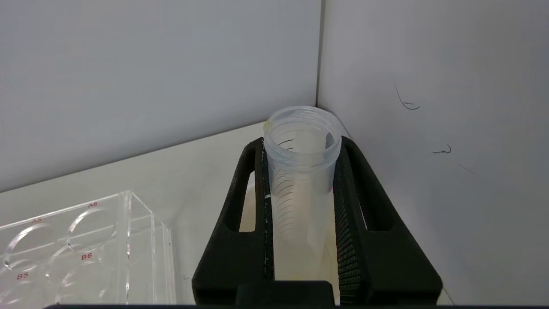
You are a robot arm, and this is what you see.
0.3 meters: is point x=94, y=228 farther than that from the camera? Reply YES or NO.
NO.
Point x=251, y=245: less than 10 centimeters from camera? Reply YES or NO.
YES.
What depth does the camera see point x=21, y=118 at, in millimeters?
Estimated at 247 millimeters.
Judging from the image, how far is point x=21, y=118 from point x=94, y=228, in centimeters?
Best guess: 15.1 centimeters.
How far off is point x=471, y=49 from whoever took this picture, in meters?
0.130 meters from the camera.
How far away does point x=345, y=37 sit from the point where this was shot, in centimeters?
Somewhere near 24.2 centimeters.
